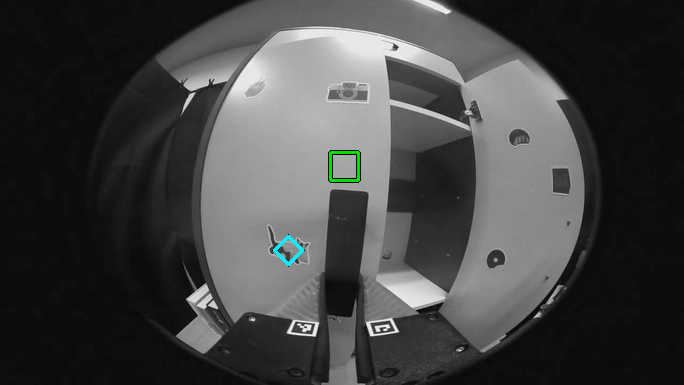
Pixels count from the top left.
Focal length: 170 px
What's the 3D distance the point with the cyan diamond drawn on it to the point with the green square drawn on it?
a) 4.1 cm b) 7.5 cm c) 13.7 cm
c) 13.7 cm
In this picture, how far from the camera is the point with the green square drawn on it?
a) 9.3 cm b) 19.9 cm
b) 19.9 cm
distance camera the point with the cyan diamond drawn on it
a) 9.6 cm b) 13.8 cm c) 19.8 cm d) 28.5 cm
c) 19.8 cm
